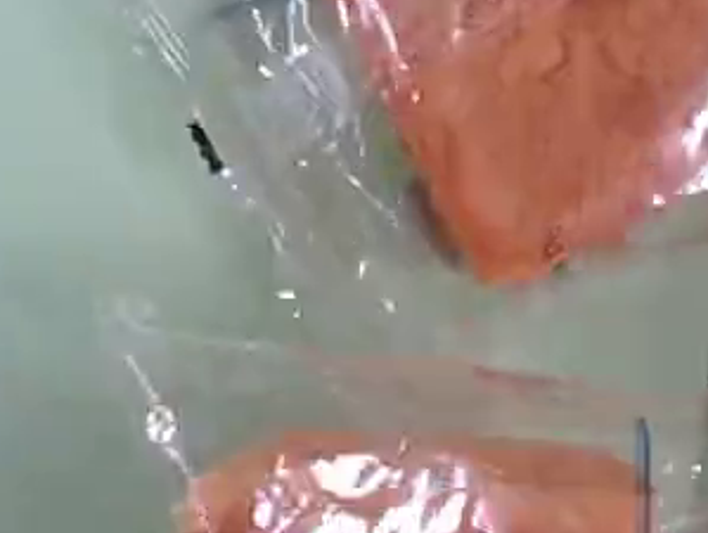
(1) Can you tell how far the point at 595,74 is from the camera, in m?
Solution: 0.14
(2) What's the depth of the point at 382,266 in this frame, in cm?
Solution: 19
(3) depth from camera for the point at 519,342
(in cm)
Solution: 19
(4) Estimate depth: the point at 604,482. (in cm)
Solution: 12
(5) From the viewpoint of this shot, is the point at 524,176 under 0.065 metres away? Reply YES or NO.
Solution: NO
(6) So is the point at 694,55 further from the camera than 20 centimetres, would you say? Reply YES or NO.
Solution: NO
